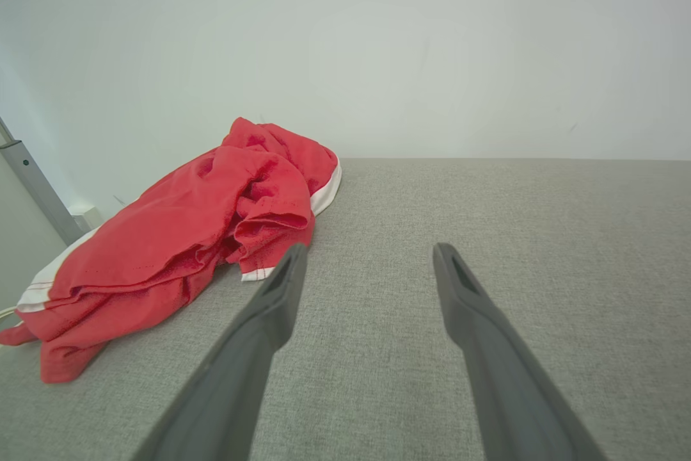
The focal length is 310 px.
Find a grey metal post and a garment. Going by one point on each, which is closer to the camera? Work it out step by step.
Grey metal post: at (27, 172), depth ~ 68.5 cm
Garment: at (180, 250), depth ~ 22.6 cm
Comparison: 22.6 < 68.5
Closer: garment
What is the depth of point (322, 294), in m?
0.23
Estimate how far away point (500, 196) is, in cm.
32.2
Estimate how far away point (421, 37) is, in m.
0.51
